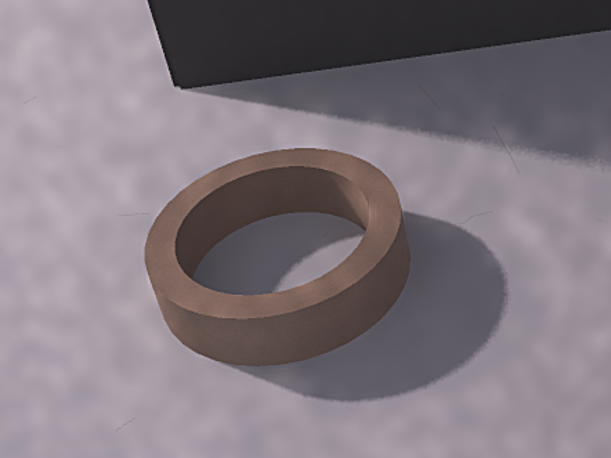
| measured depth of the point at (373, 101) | 58.3cm |
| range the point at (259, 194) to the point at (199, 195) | 2.6cm |
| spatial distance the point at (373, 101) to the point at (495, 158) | 7.5cm |
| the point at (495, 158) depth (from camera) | 53.3cm |
